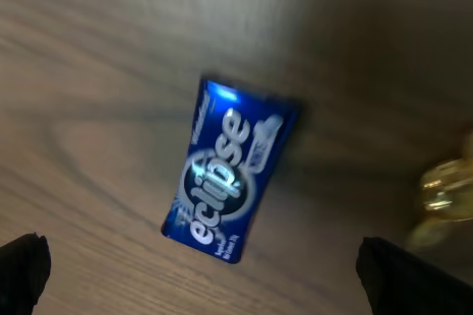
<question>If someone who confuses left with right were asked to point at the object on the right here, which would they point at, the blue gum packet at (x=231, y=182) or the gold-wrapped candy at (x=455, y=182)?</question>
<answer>the blue gum packet</answer>
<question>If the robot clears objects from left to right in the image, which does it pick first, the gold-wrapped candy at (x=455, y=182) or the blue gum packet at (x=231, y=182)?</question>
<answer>the blue gum packet</answer>
